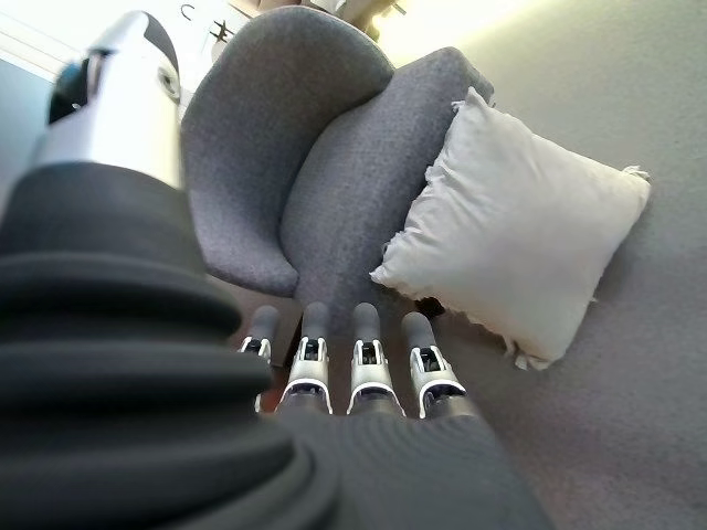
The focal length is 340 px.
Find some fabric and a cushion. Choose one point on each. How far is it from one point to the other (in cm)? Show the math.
Fabric: at (263, 138), depth: about 110.1 cm
Cushion: at (516, 225), depth: about 56.0 cm
Offset in the image plane: about 59.7 cm
Depth offset = 110.1 - 56.0 = 54.1 cm
Total distance = sqrt(offset in the image plane^2 + depth offset^2) = sqrt(59.7^2 + 54.1^2) = 80.6 cm
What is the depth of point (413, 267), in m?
0.605
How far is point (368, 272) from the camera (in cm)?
65.3
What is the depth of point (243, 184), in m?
1.107
